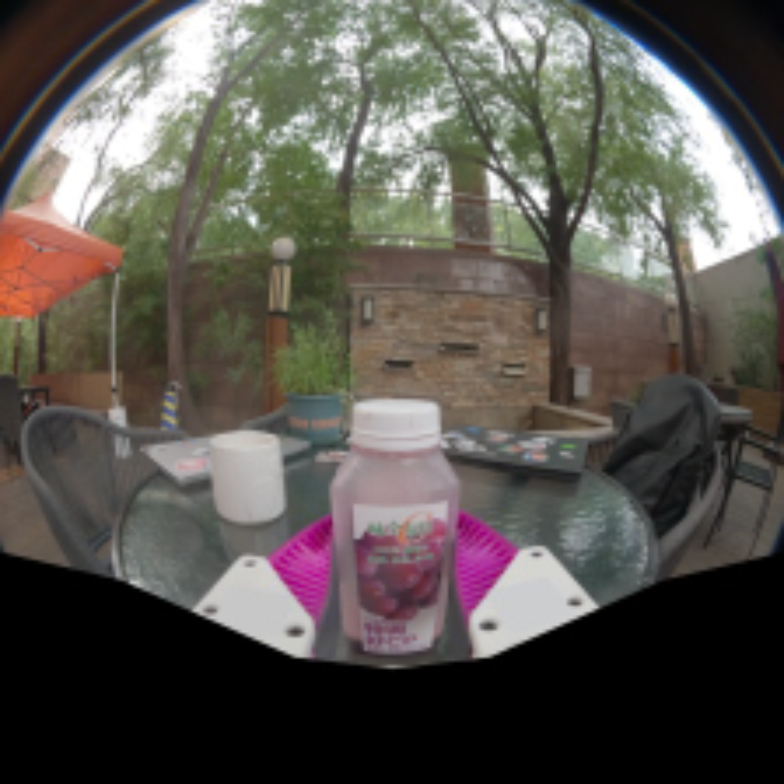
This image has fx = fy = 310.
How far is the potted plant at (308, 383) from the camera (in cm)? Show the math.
True size ≈ 14.9 cm
Endpoints: (286, 389), (347, 373)
Apparent size = sqrt((347 - 286)^2 + (389 - 373)^2) = 63 px
Distance from the camera = focal length * true size / apparent size = 310 * 14.9 / 63 = 73.3 cm
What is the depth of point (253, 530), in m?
0.289
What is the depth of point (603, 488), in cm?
39.1
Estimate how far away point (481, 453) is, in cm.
56.4
